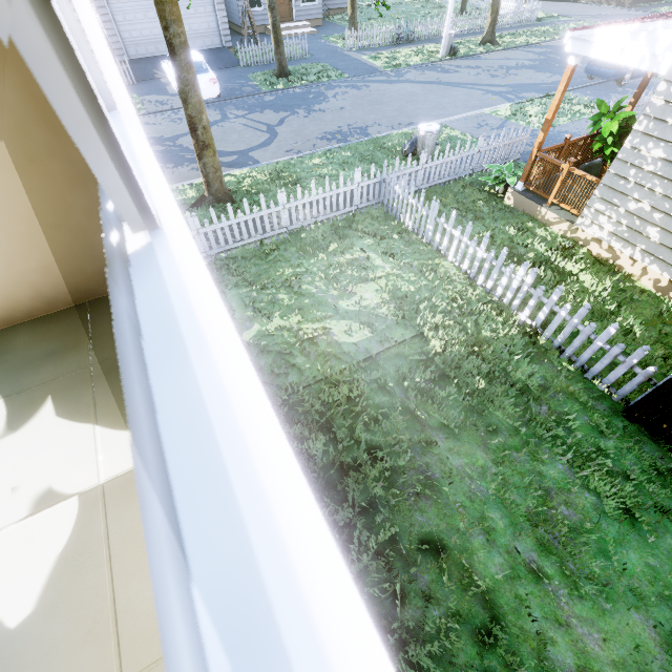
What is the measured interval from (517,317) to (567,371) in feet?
4.18

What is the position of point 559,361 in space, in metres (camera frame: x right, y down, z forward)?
(3.89, 0.45, 5.86)

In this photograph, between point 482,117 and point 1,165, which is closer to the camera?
point 1,165

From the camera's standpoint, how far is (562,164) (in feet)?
25.1

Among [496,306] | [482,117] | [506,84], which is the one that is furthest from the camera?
[506,84]

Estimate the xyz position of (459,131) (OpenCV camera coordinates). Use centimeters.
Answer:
(460, -762, 1253)

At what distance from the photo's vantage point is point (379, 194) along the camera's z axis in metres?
9.63

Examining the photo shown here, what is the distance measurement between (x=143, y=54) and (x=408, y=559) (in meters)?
24.4

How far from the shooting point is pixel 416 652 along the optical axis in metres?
3.47

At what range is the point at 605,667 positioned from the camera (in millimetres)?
3455

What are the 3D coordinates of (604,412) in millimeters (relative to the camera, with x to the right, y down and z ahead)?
(4170, 1183, 5223)

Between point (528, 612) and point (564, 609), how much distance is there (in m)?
0.42

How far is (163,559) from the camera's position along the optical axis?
241 mm

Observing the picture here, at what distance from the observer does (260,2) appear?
72.0 ft

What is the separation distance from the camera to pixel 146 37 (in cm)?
1708

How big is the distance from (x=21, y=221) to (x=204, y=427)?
1494mm

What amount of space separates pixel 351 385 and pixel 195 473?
209 inches

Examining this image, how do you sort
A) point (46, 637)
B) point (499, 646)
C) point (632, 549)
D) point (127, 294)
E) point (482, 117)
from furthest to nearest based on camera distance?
point (482, 117), point (632, 549), point (499, 646), point (46, 637), point (127, 294)

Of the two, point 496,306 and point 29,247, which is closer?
point 29,247

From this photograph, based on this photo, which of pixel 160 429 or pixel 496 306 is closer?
pixel 160 429

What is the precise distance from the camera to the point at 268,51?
64.6ft

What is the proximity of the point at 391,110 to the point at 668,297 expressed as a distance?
1226 centimetres

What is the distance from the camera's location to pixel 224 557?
8.8 inches
